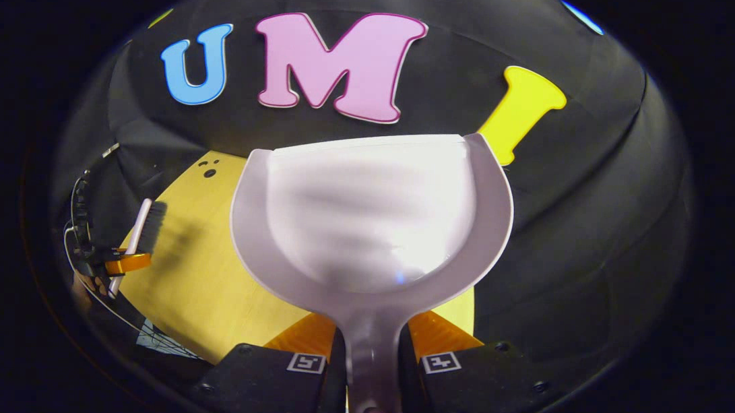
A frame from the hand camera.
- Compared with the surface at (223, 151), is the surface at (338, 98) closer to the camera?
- yep
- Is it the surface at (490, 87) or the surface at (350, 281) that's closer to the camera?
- the surface at (350, 281)
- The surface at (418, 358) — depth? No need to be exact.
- ~70 mm
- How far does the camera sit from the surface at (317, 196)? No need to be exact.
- ~173 mm
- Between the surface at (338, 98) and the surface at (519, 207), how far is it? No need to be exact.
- ~664 mm
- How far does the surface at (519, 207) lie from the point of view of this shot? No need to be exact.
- ~594 mm
